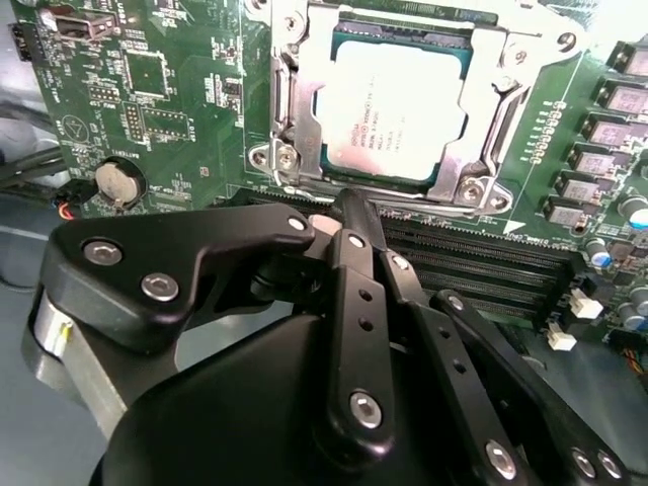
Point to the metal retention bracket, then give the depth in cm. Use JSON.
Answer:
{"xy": [290, 120], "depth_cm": 14.7}

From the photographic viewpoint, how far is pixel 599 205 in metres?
0.147

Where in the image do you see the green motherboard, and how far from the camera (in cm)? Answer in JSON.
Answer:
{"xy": [151, 91], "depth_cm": 15.8}

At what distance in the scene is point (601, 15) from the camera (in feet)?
0.374

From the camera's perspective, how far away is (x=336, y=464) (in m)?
0.062

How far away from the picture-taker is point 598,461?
8.2 centimetres

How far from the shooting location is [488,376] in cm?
10.4

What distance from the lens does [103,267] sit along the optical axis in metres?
0.071

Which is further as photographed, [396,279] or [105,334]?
[396,279]

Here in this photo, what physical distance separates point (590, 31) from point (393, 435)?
0.126m

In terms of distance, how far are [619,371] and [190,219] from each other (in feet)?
0.631

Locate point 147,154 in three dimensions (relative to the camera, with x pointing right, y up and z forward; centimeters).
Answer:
(-7.8, 3.8, 17.7)

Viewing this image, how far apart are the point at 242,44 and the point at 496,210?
11.3 cm

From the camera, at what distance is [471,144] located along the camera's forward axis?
0.138 metres

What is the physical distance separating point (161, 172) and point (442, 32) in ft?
0.424

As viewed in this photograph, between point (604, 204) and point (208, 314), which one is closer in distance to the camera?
point (208, 314)

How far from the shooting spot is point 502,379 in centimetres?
10.1

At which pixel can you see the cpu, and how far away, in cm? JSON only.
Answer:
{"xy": [393, 110], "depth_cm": 13.5}

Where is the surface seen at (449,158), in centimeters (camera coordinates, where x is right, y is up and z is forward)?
(4.5, 2.9, 14.2)

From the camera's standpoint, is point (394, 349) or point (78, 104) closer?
point (394, 349)
